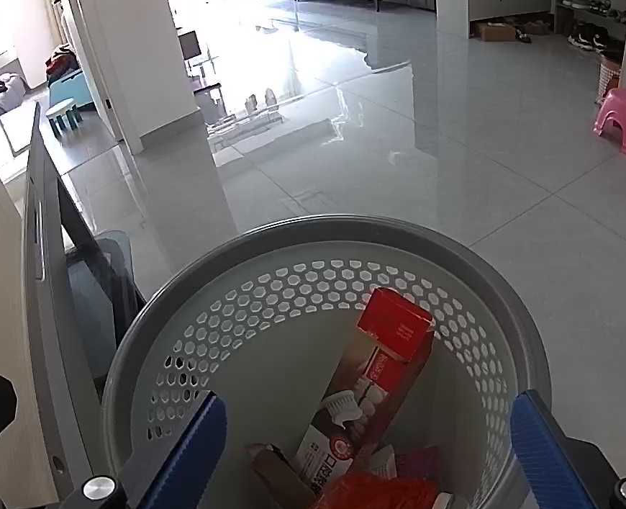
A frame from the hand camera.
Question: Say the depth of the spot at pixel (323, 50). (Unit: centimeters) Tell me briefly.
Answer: In camera coordinates, the spot at pixel (323, 50) has a depth of 304.5 centimeters.

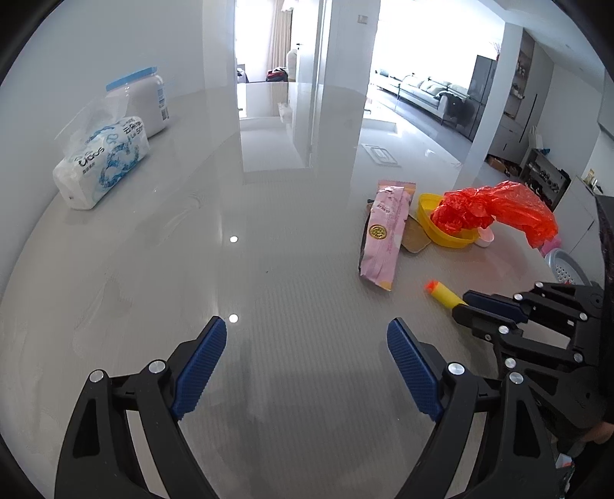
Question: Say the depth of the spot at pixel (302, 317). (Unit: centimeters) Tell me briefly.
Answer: In camera coordinates, the spot at pixel (302, 317) has a depth of 15.8 centimeters.

